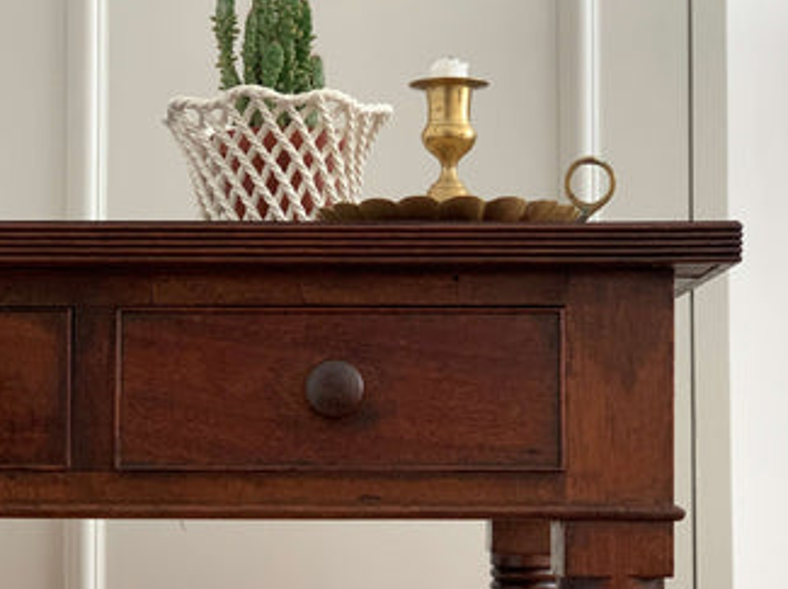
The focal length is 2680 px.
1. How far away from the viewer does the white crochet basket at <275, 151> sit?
6.3 feet
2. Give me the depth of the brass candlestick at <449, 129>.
6.5 feet
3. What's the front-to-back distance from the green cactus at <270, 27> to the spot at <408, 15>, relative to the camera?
1.4 feet
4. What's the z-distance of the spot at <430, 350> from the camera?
5.7 feet
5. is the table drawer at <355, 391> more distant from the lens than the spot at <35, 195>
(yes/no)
no
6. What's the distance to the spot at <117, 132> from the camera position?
8.1 feet
